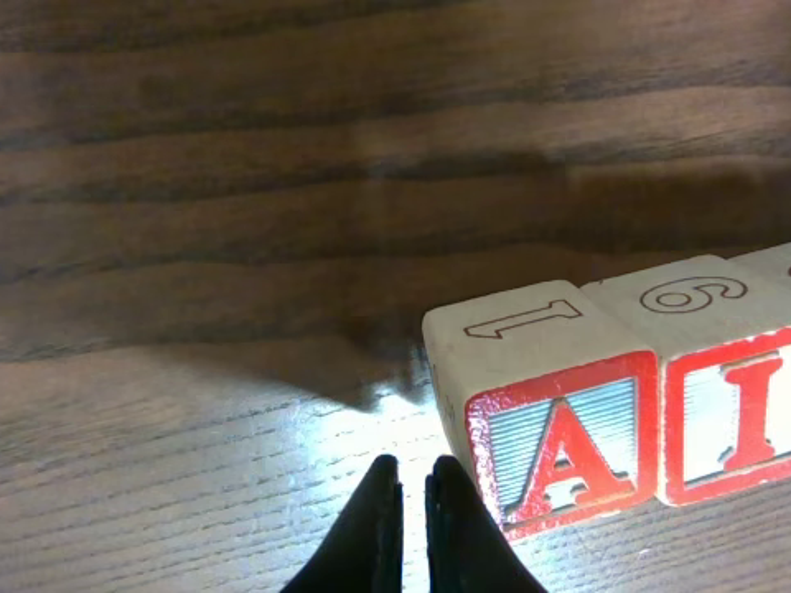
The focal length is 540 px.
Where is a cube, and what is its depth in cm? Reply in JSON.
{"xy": [745, 338], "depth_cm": 7.8}
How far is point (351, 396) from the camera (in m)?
0.106
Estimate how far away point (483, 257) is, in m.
0.099
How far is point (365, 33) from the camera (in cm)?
8.3
